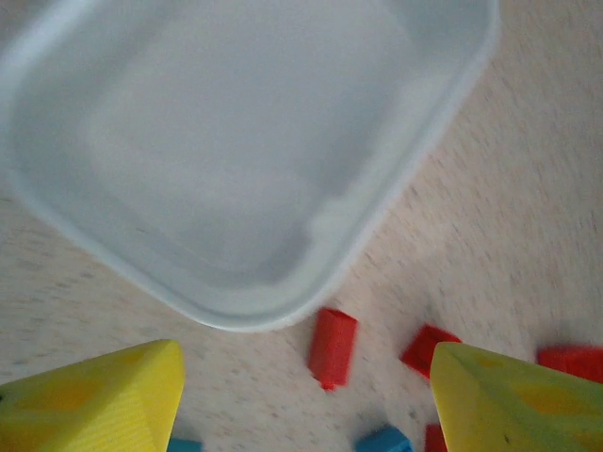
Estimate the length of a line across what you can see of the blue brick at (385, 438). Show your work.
Real span ≈ 3.1 cm
Edge pixels: (361, 438), (408, 438)
Span in pixels = 408 - 361 = 47 px
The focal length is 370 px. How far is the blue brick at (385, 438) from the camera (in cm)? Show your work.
Depth = focal length * real span / span in pixels = 370 * 3.1 / 47 = 24.4 cm
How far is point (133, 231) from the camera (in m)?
0.207
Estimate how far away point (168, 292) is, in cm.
15.2
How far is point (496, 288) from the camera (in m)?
0.270
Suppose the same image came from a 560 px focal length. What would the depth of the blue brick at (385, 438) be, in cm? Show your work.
Depth = focal length * real span / span in pixels = 560 * 3.1 / 47 = 36.9 cm
